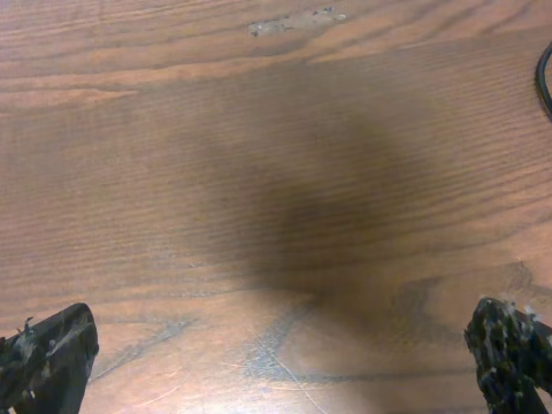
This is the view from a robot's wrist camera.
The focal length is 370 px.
The spot at pixel (343, 144) is at a depth of 27.4 cm.
The distance from the spot at pixel (427, 78) to the spot at pixel (112, 393) is 31.2 cm.
The spot at pixel (506, 62) is at a depth of 29.2 cm.
Measured in 3D, the distance from the spot at pixel (506, 62) to the spot at pixel (343, 144) is 15.0 cm.
Looking through the camera, the spot at pixel (307, 159) is about 27.2 cm away.
